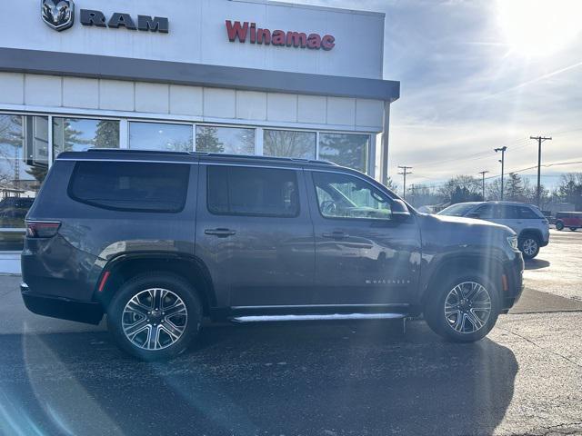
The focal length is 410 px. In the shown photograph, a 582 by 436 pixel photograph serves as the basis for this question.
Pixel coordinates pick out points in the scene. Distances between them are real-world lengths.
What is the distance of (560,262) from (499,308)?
959 centimetres

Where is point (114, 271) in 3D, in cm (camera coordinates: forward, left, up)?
(414, 177, -53)

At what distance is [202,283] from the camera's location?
4.34 meters

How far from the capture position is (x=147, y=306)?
13.9 feet

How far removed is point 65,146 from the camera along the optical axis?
8.84 meters

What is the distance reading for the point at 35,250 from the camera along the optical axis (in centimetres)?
406

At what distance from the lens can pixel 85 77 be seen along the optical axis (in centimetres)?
850

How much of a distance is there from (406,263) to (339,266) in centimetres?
79

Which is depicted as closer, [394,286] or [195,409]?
[195,409]

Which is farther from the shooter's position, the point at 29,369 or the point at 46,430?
the point at 29,369

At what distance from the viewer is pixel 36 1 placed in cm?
843

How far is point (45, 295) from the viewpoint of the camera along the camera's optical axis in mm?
4113

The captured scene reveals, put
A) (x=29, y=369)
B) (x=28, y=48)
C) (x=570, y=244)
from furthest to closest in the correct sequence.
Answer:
(x=570, y=244) > (x=28, y=48) > (x=29, y=369)

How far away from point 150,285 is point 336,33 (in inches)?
304

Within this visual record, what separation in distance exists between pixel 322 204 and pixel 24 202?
24.0 ft

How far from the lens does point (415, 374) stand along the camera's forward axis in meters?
4.05

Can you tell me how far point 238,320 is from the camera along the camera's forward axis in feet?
14.2

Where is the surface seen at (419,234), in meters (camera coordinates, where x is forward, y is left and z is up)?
(4.70, -1.46, -0.19)

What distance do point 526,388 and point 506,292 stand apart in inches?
56.0

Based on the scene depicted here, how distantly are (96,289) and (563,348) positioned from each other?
17.2ft

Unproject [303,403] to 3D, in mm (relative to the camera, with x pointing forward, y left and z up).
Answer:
(3443, -102, -1549)

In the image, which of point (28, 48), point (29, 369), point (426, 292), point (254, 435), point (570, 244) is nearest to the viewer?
point (254, 435)

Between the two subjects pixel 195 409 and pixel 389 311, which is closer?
pixel 195 409
